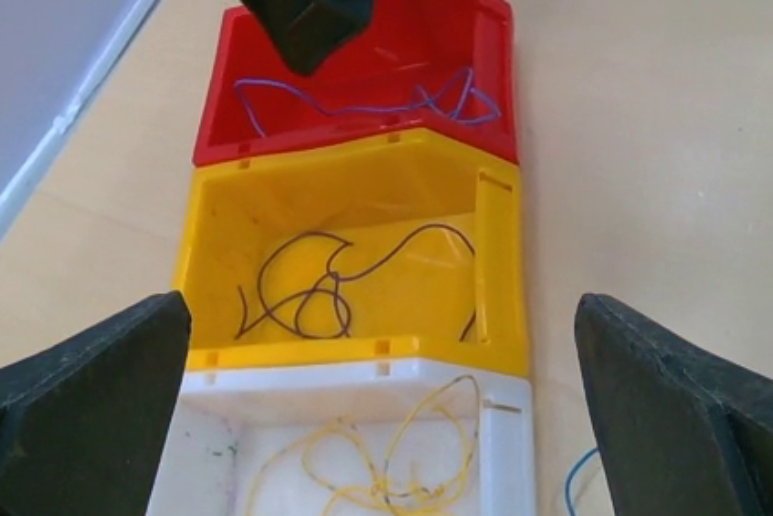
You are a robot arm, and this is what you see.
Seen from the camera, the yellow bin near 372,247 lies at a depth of 0.432 metres.
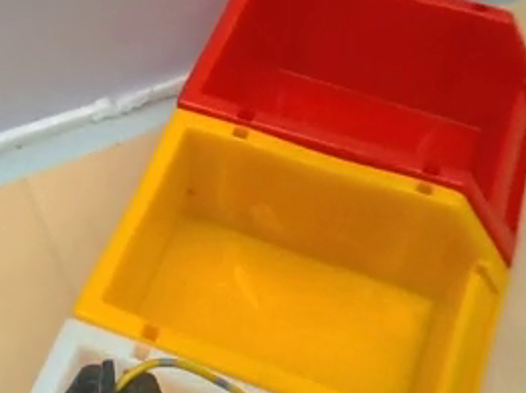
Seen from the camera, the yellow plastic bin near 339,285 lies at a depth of 0.421 metres.
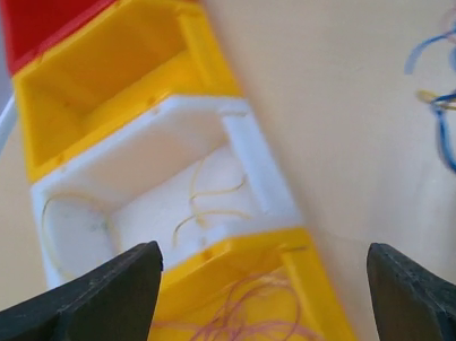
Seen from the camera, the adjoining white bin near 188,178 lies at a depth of 0.393 metres.
